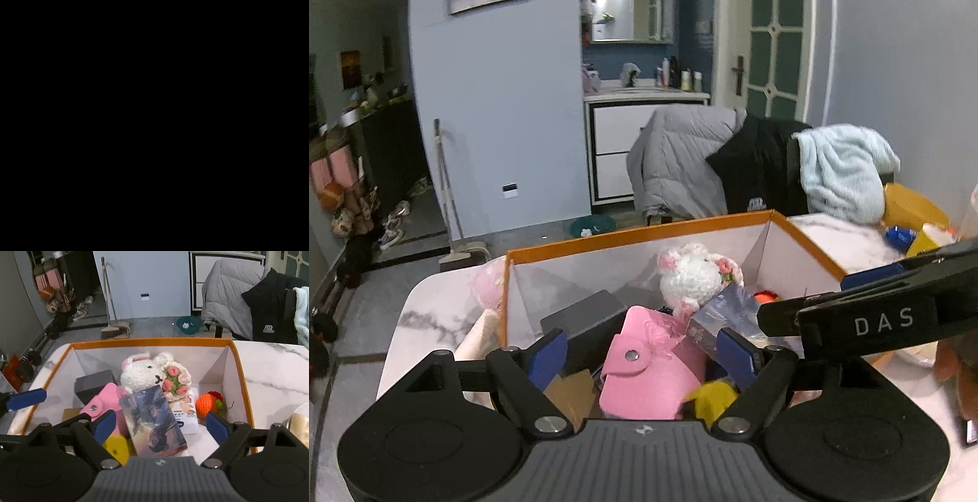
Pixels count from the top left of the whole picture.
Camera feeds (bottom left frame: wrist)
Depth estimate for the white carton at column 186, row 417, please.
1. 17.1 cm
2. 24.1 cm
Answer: 2
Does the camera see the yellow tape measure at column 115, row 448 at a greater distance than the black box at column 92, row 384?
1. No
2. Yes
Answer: 1
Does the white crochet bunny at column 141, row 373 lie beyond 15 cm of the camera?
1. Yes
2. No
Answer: 1
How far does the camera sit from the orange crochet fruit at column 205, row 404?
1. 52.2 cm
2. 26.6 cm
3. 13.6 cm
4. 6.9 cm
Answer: 2
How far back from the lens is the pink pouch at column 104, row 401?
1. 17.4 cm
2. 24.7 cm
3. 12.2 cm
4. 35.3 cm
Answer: 2
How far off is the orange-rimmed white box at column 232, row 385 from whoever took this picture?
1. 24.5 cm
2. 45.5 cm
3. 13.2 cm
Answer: 1
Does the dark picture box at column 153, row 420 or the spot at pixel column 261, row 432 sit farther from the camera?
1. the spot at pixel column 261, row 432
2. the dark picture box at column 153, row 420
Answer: 2
